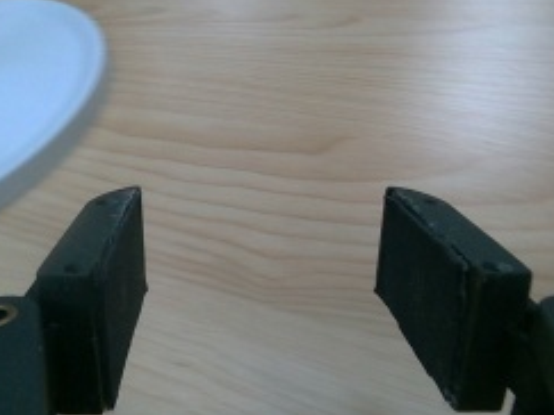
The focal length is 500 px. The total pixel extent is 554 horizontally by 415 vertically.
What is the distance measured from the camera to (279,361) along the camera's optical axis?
0.147m

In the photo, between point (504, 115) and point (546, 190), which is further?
point (504, 115)

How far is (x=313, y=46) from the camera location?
0.257m

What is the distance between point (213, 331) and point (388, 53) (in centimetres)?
16.5

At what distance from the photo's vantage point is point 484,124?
208 mm

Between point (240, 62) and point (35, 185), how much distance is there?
11.8 cm

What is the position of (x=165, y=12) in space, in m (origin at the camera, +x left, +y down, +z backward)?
(0.069, -0.119, -0.298)

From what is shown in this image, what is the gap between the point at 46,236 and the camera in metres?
0.185

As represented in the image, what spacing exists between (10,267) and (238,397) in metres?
0.101

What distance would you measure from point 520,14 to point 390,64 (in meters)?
0.077

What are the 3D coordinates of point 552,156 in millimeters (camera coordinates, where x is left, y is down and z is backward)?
(-102, -19, -193)

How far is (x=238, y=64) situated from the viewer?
9.96 inches

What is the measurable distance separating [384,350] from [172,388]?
0.063 metres

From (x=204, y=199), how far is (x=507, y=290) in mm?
134

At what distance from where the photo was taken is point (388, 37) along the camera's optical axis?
0.257m

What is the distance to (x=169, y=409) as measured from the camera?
139mm

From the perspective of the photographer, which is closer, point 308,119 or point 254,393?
point 254,393

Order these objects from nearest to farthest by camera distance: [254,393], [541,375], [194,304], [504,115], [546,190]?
[541,375]
[254,393]
[194,304]
[546,190]
[504,115]

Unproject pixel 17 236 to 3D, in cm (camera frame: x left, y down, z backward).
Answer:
(10.2, 1.1, -18.7)

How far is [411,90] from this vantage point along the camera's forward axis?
0.226m

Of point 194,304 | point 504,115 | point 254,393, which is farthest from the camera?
point 504,115

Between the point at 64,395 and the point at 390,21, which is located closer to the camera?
the point at 64,395

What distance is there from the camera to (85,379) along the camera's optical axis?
0.072 meters
